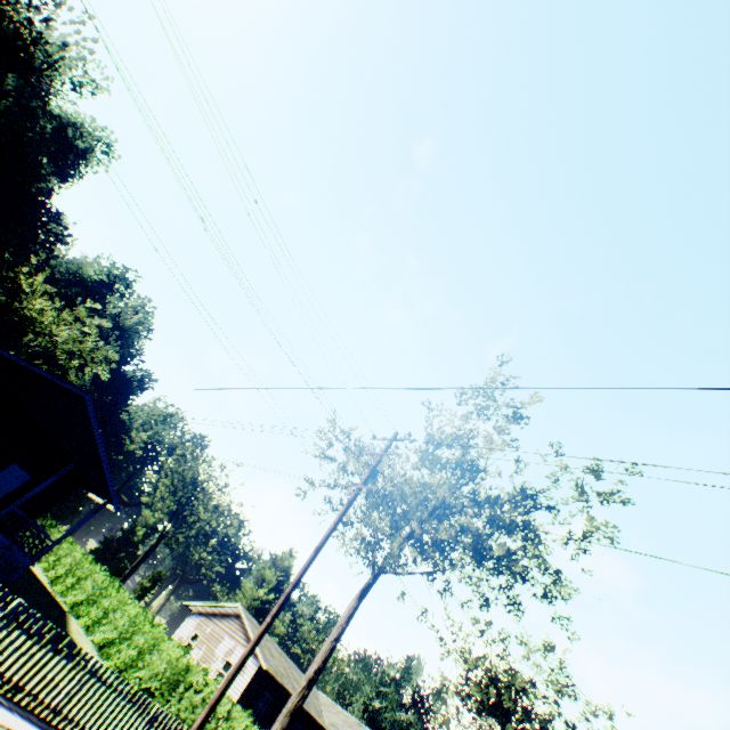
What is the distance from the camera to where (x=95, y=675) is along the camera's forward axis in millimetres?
8953

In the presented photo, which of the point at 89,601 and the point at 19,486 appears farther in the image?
the point at 89,601

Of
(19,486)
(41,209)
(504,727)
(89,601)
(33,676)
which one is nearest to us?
(33,676)

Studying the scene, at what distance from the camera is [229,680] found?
9.25 m

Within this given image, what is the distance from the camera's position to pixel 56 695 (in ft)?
27.4

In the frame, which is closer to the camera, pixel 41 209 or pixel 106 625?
pixel 106 625

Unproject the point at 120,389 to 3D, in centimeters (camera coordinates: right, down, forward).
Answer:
(-4206, 422, 6275)

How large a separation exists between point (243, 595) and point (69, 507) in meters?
39.0

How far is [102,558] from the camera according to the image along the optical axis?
70500 mm

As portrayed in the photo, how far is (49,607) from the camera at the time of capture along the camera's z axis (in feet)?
61.0

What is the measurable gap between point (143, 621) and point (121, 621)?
4.69ft

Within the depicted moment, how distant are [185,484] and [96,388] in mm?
21751

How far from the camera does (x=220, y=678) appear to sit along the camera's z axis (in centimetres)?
5219

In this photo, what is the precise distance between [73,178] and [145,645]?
69.0 metres

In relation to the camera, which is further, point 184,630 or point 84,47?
point 84,47

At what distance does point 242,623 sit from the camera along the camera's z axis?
98.9ft

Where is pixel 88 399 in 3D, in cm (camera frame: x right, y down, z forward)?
(-1317, 166, 1738)

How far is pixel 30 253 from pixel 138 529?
5733 centimetres

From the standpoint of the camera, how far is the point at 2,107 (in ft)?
98.4

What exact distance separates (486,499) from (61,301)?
7488 cm

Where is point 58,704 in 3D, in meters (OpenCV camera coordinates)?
(-7.03, 7.79, 8.38)

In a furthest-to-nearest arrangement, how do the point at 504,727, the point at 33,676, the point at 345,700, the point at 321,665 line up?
the point at 345,700, the point at 504,727, the point at 321,665, the point at 33,676

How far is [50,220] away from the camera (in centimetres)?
4816
